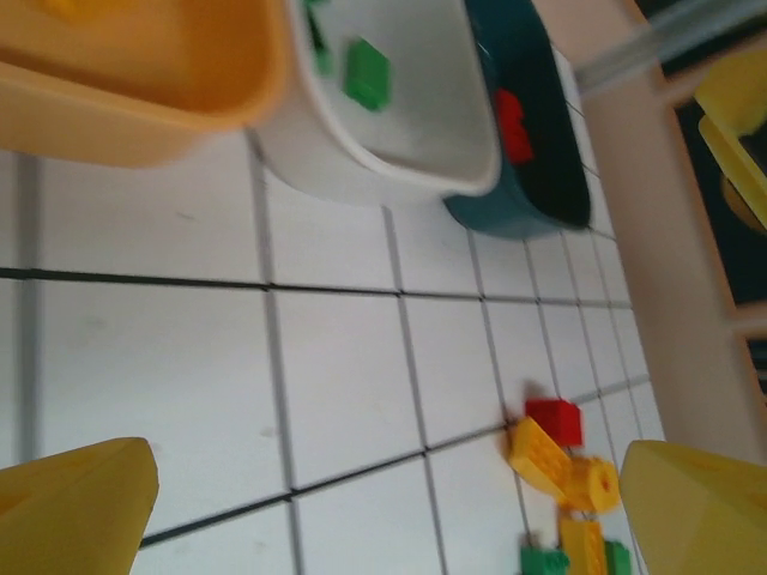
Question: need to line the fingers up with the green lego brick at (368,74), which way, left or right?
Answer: Left

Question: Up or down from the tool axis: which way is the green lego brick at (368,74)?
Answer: Up

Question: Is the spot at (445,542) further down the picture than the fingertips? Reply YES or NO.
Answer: YES

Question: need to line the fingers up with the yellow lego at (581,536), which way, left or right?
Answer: Right

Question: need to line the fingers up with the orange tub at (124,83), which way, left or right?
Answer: Left

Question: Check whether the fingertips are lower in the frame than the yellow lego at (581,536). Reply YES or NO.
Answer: NO

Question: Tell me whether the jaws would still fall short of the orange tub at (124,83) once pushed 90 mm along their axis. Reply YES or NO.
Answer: YES

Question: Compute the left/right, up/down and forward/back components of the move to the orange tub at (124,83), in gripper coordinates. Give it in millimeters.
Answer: 115 mm to the left, 62 mm up, 155 mm forward

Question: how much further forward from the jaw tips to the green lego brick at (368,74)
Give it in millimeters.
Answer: 275 mm

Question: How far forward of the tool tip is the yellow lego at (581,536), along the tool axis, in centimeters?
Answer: 17.5 cm

